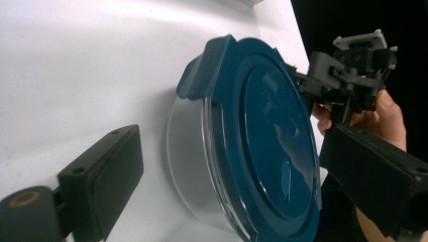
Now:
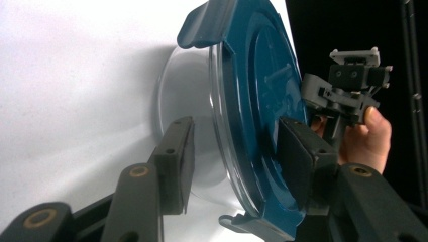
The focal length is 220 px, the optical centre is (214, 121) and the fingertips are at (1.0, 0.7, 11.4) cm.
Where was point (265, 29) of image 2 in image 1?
[260, 68]
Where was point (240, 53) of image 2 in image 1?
[228, 99]
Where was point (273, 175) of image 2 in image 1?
[269, 206]
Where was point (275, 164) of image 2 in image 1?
[271, 196]
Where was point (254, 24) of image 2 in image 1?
[246, 67]
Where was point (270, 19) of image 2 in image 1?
[264, 56]
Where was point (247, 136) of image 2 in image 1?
[237, 174]
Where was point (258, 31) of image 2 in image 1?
[251, 71]
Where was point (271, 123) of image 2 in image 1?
[263, 156]
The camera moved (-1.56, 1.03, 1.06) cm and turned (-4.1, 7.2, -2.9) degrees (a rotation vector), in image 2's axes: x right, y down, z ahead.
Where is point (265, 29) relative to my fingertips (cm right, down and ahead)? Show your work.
Match in image 1: (260, 68)
Lens distortion: small
Without the rotation = (260, 68) rotated by (4.1, -7.2, 2.9) degrees = (235, 54)
Disparity in x = 235 - 265 = -30 px
Pixels from centre = 235 - 214 = 21 px
Depth = (focal length · move right - pixels from centre · move ahead) / disparity = (220 · (-1.56) - 21 · 1.06) / (-30) = (-343.2 - 22.26) / (-30) = -365.46 / (-30) = 12.2 cm
Right of the camera = (x - centre x) · depth / focal length = (265 - 214) · 12.2 / 220 = 2.8 cm
Down from the camera = (y - centre y) · depth / focal length = (29 - 121) · 12.2 / 220 = -5.1 cm
Offset = (right, down, depth) - fingertips = (2.8, -5.1, 12.2) - (1.0, 0.7, 11.4) = (1.8, -5.8, 0.8) cm
Between the fingers? no
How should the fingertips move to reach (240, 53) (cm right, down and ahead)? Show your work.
Match in image 1: (228, 99)
Lens distortion: small
Without the rotation = (228, 99) rotated by (4.1, -7.2, 2.9) degrees = (202, 83)
Disparity in x = 202 - 240 = -38 px
Pixels from centre = 202 - 214 = -12 px
Depth = (focal length · move right - pixels from centre · move ahead) / disparity = (220 · (-1.56) - (-12) · 1.06) / (-38) = (-343.2 - (-12.72)) / (-38) = -330.48 / (-38) = 8.7 cm
Right of the camera = (x - centre x) · depth / focal length = (240 - 214) · 8.7 / 220 = 1.0 cm
Down from the camera = (y - centre y) · depth / focal length = (53 - 121) · 8.7 / 220 = -2.7 cm
Offset = (right, down, depth) - fingertips = (1.0, -2.7, 8.7) - (1.0, 0.7, 11.4) = (0.0, -3.4, -2.7) cm
Between the fingers? no
